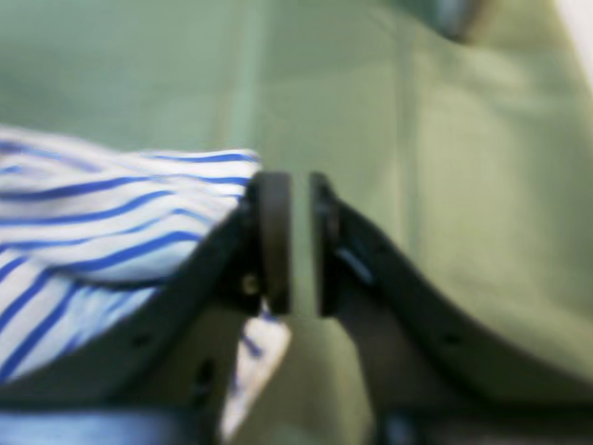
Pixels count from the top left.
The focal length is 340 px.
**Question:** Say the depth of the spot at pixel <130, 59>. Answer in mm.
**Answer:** I'd estimate 272 millimeters.

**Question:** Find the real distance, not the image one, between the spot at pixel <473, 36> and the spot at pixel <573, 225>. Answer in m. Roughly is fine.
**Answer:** ~0.19 meters

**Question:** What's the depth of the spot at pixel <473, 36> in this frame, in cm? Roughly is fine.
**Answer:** Somewhere near 31 centimeters.

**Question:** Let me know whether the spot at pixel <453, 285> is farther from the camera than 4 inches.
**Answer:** Yes

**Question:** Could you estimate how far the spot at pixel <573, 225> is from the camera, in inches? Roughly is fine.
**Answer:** That's 10 inches.

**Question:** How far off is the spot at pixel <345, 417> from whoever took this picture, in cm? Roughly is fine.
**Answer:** It's about 19 centimeters away.

